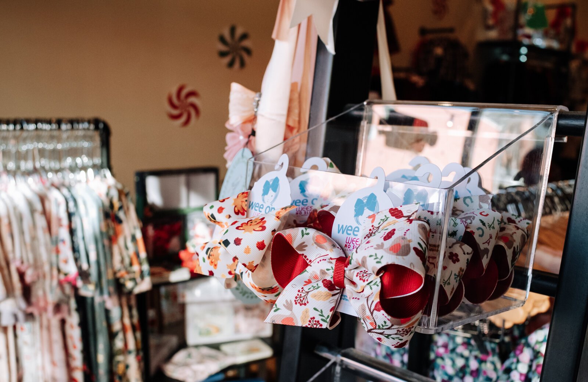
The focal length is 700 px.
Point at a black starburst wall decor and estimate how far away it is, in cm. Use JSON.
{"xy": [234, 47], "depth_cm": 237.7}
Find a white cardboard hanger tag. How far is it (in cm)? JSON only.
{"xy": [270, 190], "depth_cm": 68.4}
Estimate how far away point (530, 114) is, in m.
0.65
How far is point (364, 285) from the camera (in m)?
0.55
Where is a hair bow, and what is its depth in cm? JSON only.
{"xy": [360, 274], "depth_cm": 56.1}
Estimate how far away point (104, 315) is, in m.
1.46
